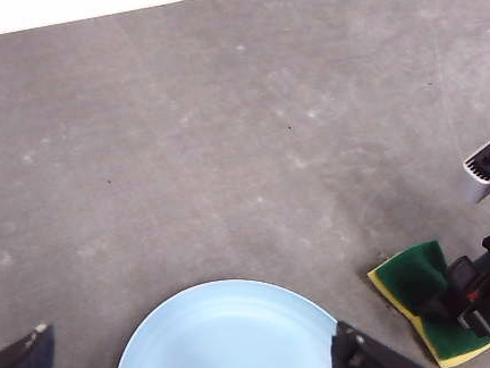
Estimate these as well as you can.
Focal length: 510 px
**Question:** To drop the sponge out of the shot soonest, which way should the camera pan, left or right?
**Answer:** Left

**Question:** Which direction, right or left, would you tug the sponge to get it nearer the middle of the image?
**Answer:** Left

